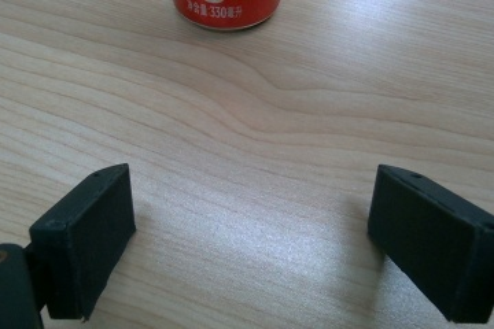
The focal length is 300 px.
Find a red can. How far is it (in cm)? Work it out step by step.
Location: (217, 14)
Endpoints: (181, 15), (271, 15)
Span in pixels = 271 - 181 = 90 px
Physical span ≈ 4.4 cm
Distance = focal length × physical span / span in pixels = 300 × 4.4 / 90 = 14.7 cm
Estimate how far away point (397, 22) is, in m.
0.15
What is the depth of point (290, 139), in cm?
11.9
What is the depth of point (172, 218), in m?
0.10
